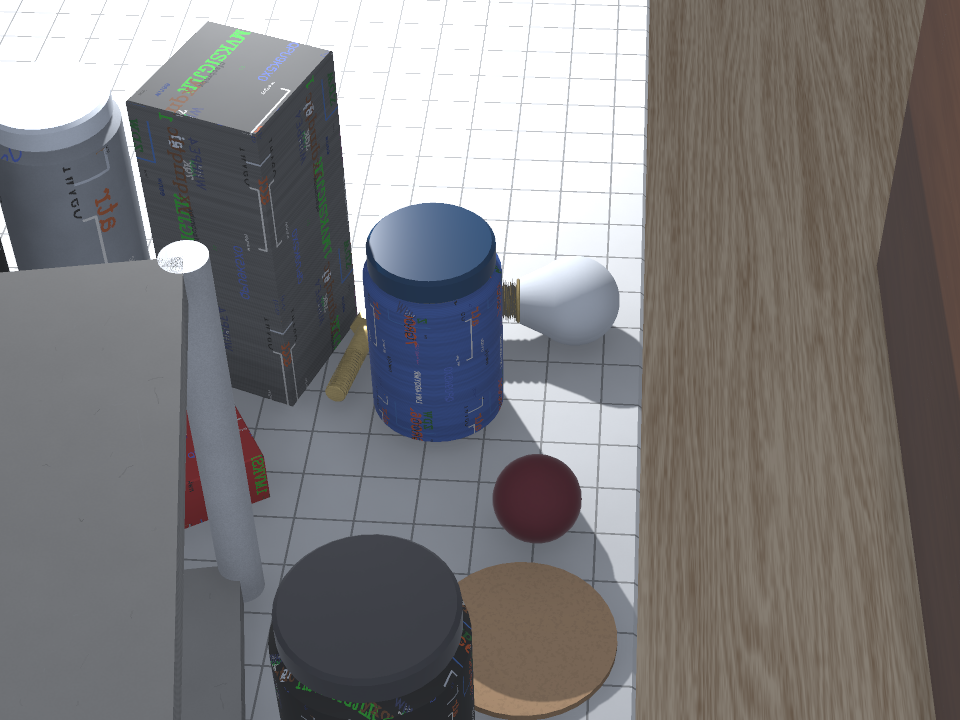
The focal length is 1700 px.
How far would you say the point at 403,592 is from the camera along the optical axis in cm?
67.8

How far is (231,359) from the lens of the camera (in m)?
0.930

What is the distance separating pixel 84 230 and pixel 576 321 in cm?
27.5

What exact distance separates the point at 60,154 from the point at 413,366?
0.730 ft

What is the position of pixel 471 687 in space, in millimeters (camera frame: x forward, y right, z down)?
(701, -4, 135)

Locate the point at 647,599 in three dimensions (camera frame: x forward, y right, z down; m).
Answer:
(1.683, 0.166, 0.237)

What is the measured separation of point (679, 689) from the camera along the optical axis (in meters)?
1.605

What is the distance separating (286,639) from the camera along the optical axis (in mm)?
662

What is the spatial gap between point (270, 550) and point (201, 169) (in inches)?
7.65

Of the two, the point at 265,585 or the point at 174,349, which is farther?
the point at 265,585

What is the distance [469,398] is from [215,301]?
21.1cm

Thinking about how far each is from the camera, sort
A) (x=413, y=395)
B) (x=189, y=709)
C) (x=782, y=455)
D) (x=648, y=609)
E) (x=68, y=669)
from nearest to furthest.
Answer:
(x=68, y=669) → (x=189, y=709) → (x=413, y=395) → (x=648, y=609) → (x=782, y=455)

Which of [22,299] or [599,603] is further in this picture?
[599,603]

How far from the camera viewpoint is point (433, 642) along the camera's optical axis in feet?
2.165

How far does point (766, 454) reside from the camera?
5.972 ft

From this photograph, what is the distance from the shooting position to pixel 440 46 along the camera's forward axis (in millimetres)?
1189

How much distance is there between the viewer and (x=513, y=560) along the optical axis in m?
0.854
